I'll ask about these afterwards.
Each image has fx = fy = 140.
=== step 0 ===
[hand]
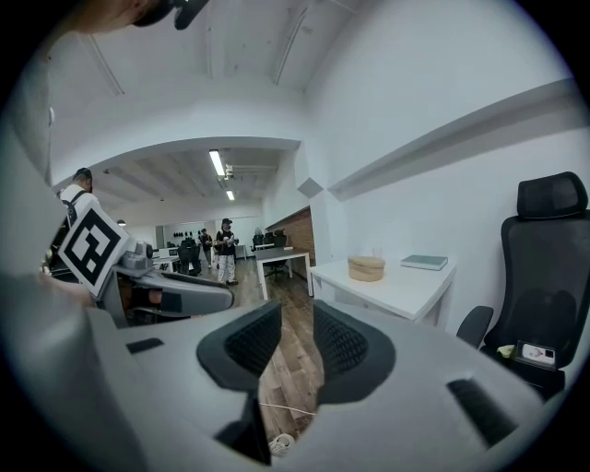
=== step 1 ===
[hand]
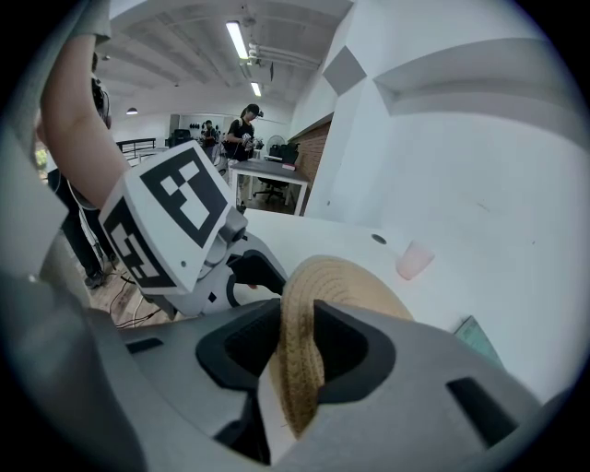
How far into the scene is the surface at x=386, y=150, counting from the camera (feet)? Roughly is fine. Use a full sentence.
The surface at x=386, y=150 lies at roughly 2 feet from the camera.

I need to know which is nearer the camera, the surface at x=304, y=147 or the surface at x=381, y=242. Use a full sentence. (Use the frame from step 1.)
Of the surface at x=304, y=147 and the surface at x=381, y=242, the camera is closer to the surface at x=381, y=242.

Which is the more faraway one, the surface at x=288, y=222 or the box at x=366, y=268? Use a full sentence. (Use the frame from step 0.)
Between the surface at x=288, y=222 and the box at x=366, y=268, the greater distance from the camera belongs to the surface at x=288, y=222.

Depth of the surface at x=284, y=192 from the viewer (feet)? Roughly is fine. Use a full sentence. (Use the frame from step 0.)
The surface at x=284, y=192 sits 10 feet from the camera.

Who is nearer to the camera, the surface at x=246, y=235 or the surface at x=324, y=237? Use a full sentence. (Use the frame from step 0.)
Out of the surface at x=246, y=235 and the surface at x=324, y=237, closest to the camera is the surface at x=324, y=237.

